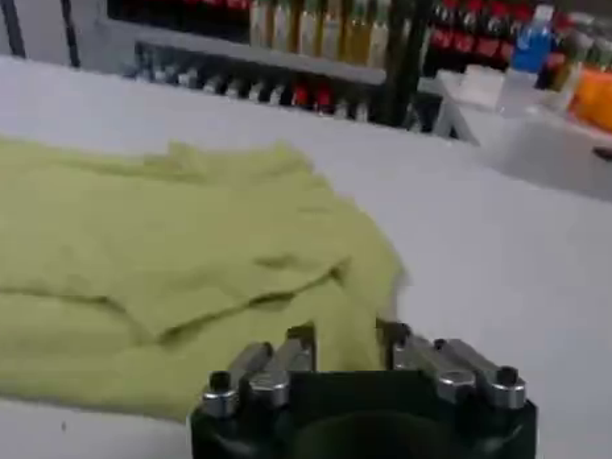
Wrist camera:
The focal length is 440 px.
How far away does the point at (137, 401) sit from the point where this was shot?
The camera is 24.3 cm from the point at (137, 401).
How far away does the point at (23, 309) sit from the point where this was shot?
The camera is 28.5 cm from the point at (23, 309).
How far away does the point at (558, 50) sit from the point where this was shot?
The camera is 127.9 cm from the point at (558, 50).
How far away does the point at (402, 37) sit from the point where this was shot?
The camera is 122.0 cm from the point at (402, 37).
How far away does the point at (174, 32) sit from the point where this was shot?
The camera is 133.8 cm from the point at (174, 32).
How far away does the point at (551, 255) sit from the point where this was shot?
The camera is 43.6 cm from the point at (551, 255).
